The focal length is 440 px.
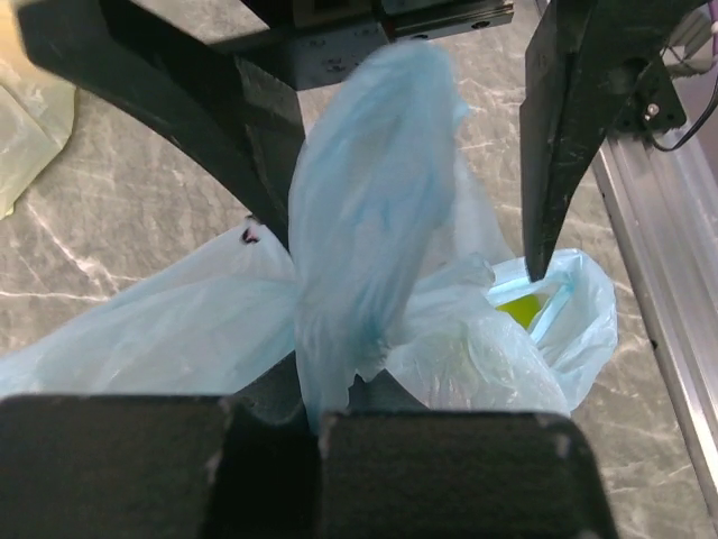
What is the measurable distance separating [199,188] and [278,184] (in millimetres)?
271

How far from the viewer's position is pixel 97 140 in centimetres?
38.5

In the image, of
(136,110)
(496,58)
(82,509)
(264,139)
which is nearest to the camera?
(82,509)

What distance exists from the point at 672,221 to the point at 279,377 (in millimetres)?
396

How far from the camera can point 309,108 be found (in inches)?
15.55

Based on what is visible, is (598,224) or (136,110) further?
(598,224)

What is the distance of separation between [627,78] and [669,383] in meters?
0.32

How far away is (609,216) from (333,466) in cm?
40.2

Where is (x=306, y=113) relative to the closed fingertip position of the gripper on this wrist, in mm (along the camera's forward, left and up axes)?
(244, 40, 160)

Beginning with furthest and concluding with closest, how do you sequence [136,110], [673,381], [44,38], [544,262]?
[673,381], [544,262], [136,110], [44,38]

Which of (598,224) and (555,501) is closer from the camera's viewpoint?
(555,501)

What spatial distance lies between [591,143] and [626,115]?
13.57 inches

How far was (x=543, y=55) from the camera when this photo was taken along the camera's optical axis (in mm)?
107

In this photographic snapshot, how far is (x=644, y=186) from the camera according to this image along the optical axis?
37.3 cm

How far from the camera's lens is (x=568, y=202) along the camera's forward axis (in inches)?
4.88

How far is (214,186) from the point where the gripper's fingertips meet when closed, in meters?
0.27

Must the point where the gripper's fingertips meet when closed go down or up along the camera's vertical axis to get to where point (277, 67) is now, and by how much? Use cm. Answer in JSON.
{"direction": "up", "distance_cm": 8.1}

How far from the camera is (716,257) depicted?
0.35 metres

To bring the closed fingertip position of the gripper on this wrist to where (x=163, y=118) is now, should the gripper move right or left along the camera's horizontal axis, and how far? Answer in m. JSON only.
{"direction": "left", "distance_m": 0.039}

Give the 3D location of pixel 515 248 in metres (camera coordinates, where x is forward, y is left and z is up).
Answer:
(0.358, -0.129, 0.019)

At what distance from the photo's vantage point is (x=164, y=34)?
0.282 ft

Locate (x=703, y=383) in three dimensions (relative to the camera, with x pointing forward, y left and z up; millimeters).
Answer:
(328, -262, -84)

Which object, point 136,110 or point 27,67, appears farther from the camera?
point 27,67

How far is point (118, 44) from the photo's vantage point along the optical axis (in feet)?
0.25

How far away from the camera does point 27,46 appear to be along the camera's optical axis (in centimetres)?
7.8

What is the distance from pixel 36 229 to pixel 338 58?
347mm

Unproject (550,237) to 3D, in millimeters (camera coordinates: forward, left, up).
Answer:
(136, -60, 11)
